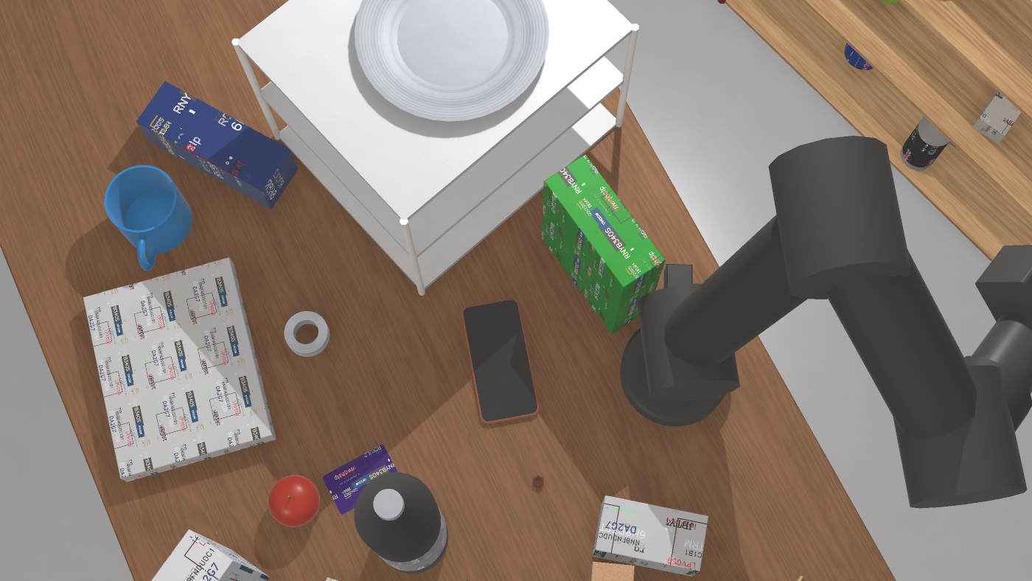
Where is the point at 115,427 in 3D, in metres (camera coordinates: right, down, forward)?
(-0.496, 0.169, 1.642)

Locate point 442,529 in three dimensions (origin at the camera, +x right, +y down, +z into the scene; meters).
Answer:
(-0.084, 0.272, 1.513)

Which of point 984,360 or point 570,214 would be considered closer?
point 984,360

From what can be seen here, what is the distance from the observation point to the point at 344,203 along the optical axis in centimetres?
174.9

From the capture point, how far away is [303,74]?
151.2cm

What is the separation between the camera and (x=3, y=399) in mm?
2370

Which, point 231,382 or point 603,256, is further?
point 231,382

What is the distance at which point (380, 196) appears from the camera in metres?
1.469

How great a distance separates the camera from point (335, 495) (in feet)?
5.400

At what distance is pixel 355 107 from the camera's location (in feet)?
4.920

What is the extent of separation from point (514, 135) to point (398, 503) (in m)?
0.517

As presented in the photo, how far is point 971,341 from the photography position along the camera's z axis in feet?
7.846

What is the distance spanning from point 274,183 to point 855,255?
867mm

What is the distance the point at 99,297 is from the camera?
5.544 ft

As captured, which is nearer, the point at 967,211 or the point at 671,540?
the point at 671,540

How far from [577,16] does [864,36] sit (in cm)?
96.2

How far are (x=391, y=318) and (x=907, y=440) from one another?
2.368 ft
